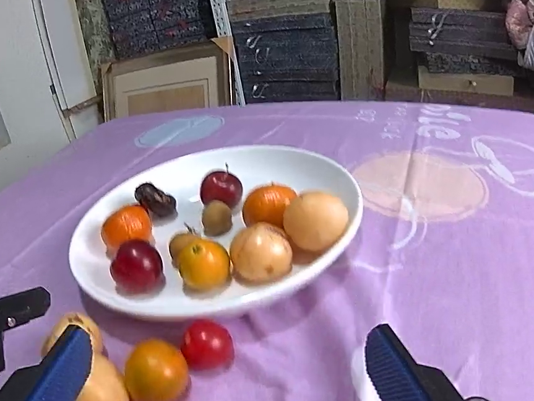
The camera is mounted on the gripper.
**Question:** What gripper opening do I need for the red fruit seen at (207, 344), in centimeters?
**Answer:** about 3.1 cm

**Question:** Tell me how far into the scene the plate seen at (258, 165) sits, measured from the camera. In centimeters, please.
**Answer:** about 41.9 cm

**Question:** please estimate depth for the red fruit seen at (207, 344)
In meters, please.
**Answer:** about 0.221 m

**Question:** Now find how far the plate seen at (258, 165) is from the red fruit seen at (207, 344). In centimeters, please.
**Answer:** about 24.6 cm

